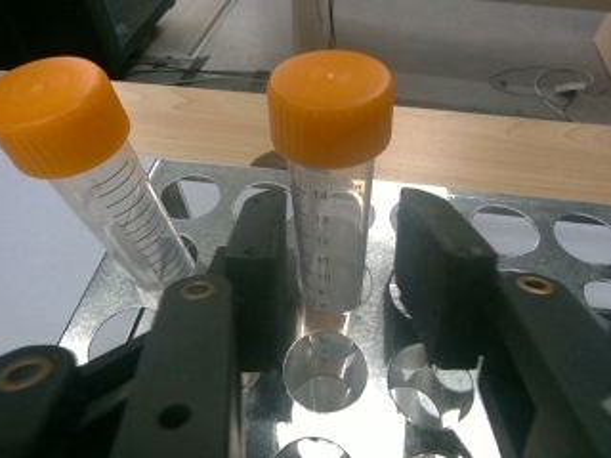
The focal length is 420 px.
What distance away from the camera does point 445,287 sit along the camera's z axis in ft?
0.244

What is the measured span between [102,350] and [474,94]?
1.605 m

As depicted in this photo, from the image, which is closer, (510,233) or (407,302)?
(407,302)

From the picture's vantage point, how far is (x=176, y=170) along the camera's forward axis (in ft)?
0.444

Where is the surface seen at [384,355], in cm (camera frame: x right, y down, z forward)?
(1.7, 2.7, 8.7)

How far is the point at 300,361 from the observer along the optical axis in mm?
84

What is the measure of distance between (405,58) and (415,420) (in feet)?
5.682

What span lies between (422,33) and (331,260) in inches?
76.19

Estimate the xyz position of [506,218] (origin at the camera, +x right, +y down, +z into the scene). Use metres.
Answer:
(0.060, -0.003, 0.122)

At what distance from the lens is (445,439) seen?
75 millimetres

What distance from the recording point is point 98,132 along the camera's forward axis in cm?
6.9

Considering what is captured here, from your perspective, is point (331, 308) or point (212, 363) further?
point (331, 308)

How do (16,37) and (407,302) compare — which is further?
(16,37)

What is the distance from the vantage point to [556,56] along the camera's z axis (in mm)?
1642

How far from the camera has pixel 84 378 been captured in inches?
2.47

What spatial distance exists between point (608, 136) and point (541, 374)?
12.00 inches

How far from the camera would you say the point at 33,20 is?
1155 millimetres
